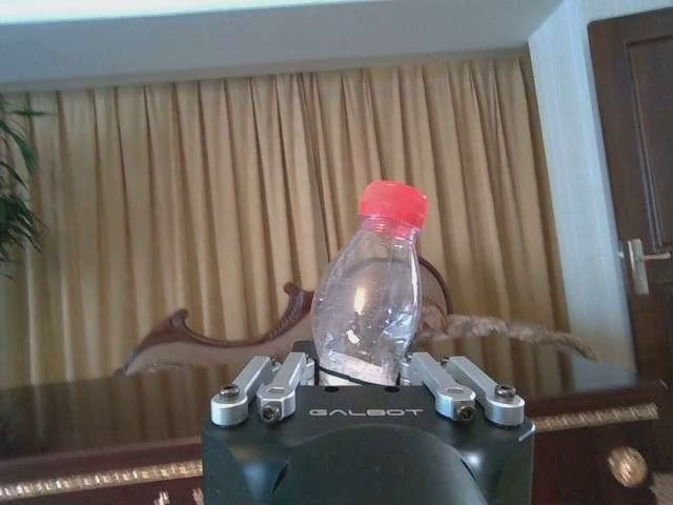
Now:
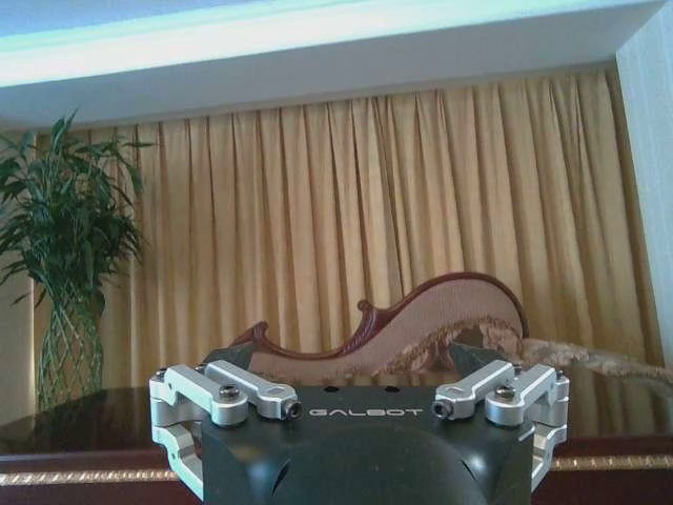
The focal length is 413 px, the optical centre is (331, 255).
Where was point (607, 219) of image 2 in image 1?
[521, 200]
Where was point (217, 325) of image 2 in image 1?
[132, 316]
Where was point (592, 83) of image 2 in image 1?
[507, 69]
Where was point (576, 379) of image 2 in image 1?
[494, 347]
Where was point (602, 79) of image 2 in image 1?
[516, 65]
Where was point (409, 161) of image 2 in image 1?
[336, 141]
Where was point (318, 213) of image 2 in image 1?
[241, 193]
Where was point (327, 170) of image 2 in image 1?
[251, 149]
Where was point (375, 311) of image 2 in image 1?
[302, 294]
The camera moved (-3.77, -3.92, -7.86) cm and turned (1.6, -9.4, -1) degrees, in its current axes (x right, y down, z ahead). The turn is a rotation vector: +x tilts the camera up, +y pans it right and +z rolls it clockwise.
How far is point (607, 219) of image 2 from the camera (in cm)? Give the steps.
In image 1: (521, 200)
Lens distortion: small
Corrected for the turn = (521, 200) rotated by (-1.6, 9.4, 1) degrees = (611, 211)
Shift in y = 211 - 219 = -8 px, too small to triangulate
Depth by eye ≈ 254.5 cm
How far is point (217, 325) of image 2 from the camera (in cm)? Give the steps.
In image 1: (132, 316)
Lens distortion: small
Corrected for the turn = (132, 316) rotated by (-1.6, 9.4, 1) degrees = (208, 321)
Shift in x = 208 - 217 = -9 px, too small to triangulate
Depth by eye ≈ 274.2 cm
